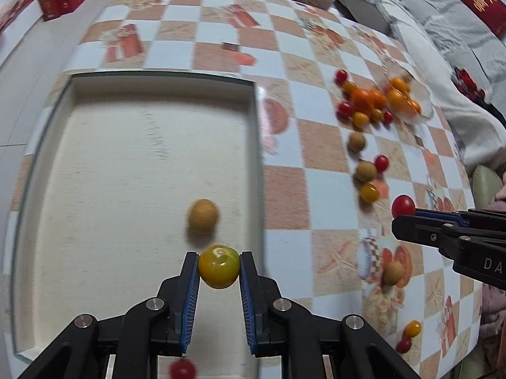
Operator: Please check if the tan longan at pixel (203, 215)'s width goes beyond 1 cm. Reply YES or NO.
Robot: YES.
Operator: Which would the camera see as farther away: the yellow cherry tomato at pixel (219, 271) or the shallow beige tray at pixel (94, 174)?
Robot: The shallow beige tray lies farther out.
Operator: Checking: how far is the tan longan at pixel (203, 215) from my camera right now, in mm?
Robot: It's 183 mm away.
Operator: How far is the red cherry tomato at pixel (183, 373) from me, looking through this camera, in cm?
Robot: Approximately 14.7 cm.
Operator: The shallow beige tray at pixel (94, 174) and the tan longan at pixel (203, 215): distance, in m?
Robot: That's roughly 0.116 m.
